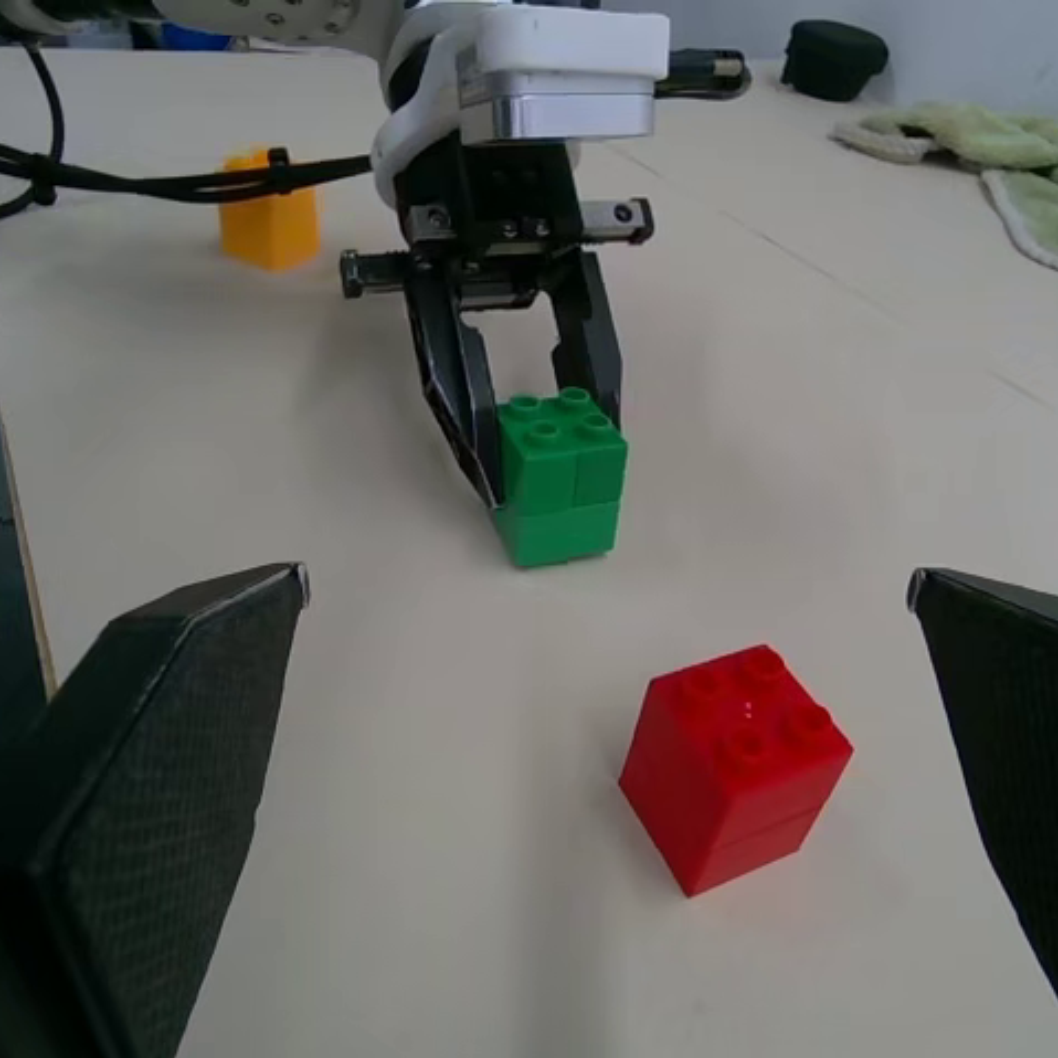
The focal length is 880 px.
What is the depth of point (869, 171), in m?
0.628
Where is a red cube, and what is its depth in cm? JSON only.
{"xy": [736, 756], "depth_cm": 16.2}
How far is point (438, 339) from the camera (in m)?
0.252
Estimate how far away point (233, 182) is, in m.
0.343
